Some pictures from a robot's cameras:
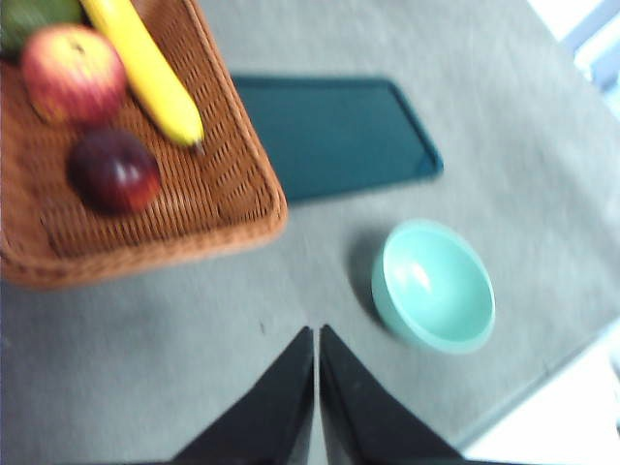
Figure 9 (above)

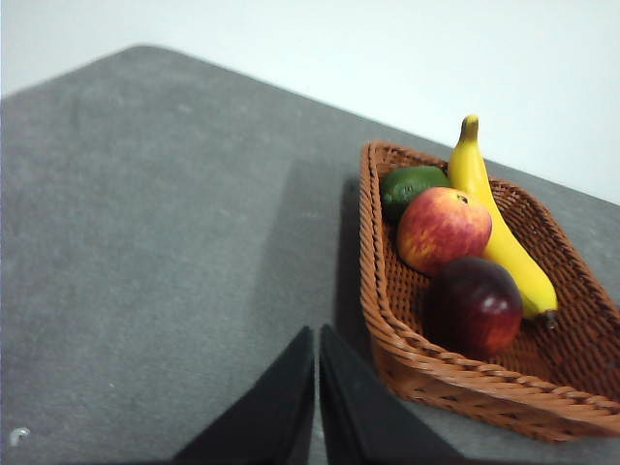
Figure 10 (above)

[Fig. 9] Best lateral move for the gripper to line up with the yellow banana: left.
